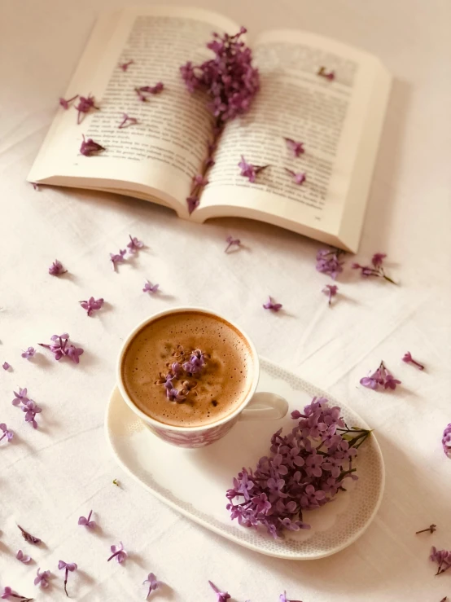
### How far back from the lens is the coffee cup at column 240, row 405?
54.5 cm.

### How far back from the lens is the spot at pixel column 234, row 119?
72.8 cm.

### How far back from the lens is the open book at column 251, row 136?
71.3 cm.

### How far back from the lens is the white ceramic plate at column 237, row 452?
57.9 cm.

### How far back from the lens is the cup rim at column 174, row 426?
54.0 cm.

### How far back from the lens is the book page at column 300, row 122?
72.5 cm.

